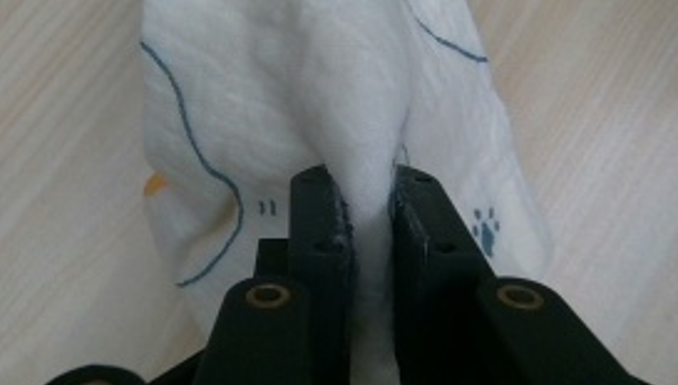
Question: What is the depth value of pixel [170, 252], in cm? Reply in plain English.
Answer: The depth of pixel [170, 252] is 15.1 cm.

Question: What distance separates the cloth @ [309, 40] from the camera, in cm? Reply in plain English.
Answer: The depth of the cloth @ [309, 40] is 9.5 cm.

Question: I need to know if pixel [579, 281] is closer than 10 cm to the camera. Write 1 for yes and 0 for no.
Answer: 0

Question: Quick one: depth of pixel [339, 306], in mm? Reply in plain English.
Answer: Measured from the camera, pixel [339, 306] is 81 mm away.

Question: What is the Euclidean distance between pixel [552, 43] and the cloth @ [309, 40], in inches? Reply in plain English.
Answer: The distance from pixel [552, 43] to the cloth @ [309, 40] is 5.1 in.

